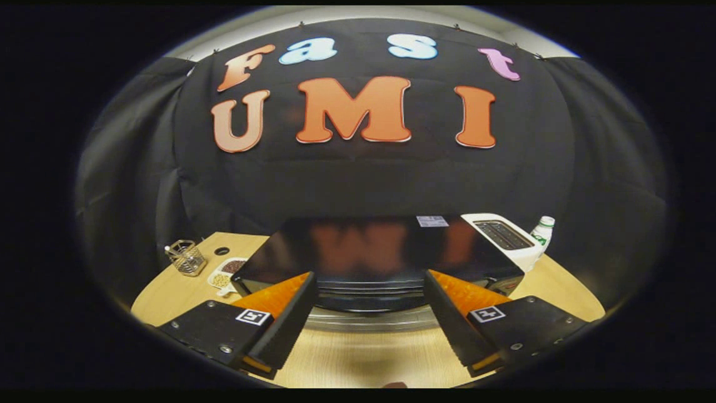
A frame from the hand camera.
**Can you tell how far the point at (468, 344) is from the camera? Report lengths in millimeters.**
57

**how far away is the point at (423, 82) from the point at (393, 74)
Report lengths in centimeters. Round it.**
10

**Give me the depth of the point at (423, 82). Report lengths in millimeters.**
538

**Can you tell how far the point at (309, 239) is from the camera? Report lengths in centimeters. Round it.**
30

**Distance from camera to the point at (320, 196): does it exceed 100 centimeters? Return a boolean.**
False

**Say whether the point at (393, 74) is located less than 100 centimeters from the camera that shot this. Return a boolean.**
True

